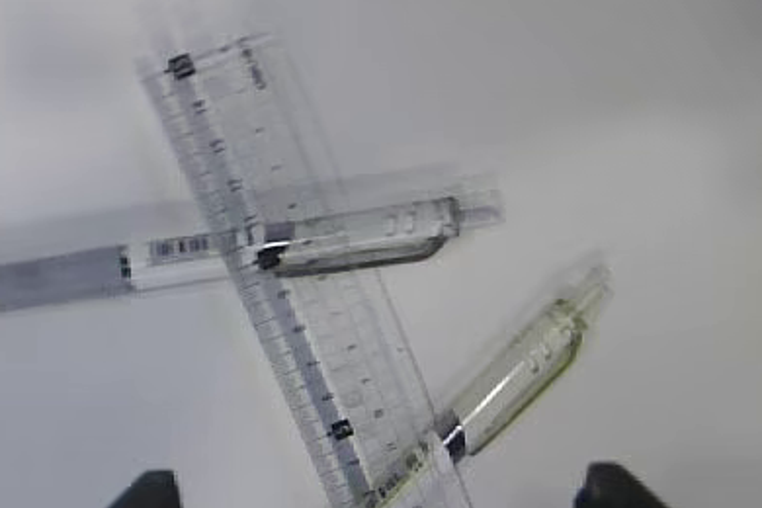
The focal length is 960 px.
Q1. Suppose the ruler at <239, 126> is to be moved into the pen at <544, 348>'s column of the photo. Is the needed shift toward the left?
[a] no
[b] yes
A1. a

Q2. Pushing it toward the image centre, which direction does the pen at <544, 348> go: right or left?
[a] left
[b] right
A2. a

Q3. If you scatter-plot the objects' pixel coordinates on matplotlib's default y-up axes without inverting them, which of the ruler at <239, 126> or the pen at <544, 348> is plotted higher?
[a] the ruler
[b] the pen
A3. b

